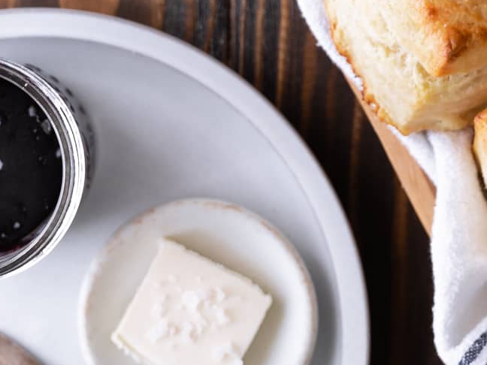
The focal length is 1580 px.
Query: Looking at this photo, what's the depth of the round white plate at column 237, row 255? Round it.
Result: 50 centimetres.
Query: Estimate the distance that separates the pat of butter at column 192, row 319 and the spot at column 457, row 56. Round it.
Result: 13 centimetres.
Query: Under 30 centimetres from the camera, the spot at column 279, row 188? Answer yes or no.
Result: No.
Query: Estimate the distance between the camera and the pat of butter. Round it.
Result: 49 centimetres.
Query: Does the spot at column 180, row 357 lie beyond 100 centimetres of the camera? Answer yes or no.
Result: No.
